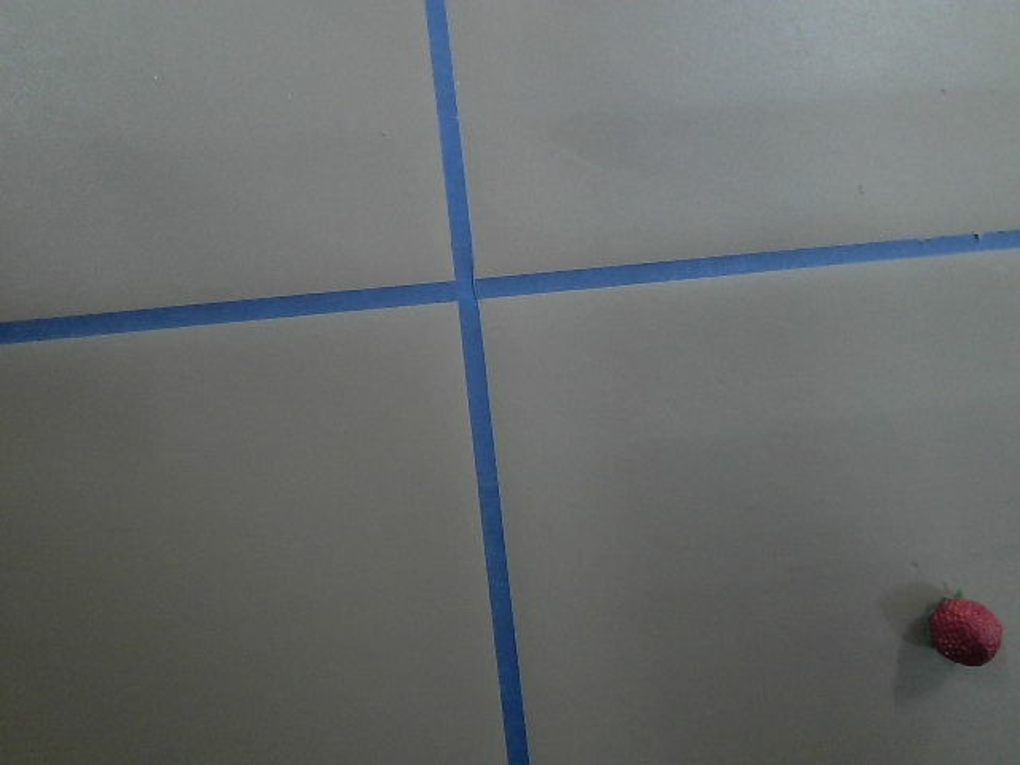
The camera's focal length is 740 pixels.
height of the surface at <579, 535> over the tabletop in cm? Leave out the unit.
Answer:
0.0
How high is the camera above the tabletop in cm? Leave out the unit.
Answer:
34.8
